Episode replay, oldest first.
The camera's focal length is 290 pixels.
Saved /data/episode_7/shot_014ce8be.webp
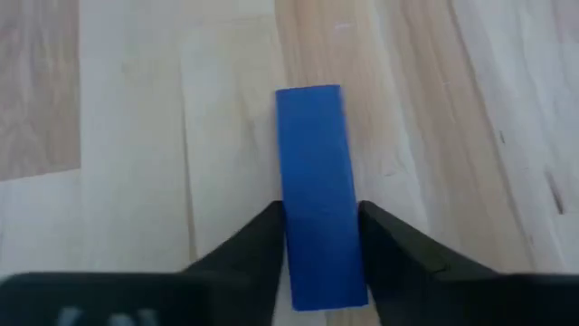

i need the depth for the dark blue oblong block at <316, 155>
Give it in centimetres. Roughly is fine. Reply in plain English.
Its depth is about 10 centimetres.
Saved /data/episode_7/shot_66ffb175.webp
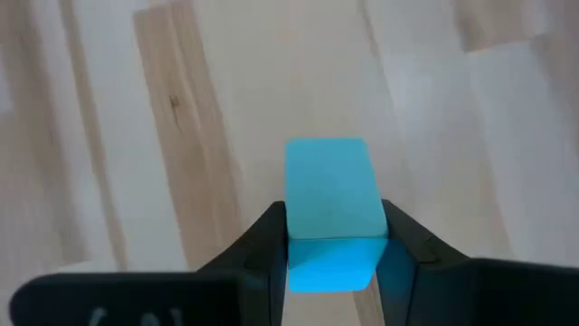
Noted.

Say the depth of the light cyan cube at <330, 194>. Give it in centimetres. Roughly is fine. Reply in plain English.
It's 9 centimetres away.
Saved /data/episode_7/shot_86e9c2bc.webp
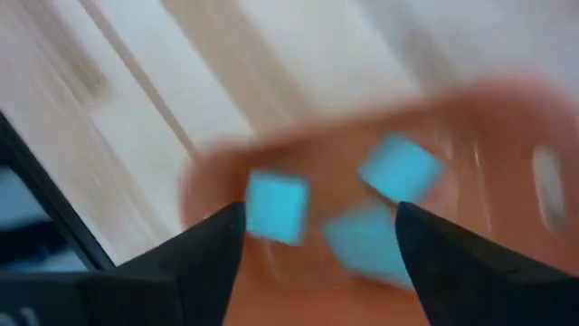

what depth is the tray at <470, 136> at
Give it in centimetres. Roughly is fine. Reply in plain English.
It's about 16 centimetres away.
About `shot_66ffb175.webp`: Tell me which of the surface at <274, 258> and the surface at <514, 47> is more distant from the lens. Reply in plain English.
The surface at <514, 47> is the more distant one.
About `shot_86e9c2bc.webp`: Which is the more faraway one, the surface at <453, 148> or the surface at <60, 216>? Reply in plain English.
The surface at <60, 216> is farther.
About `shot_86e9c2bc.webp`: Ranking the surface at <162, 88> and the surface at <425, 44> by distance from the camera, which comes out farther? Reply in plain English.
My answer is the surface at <162, 88>.
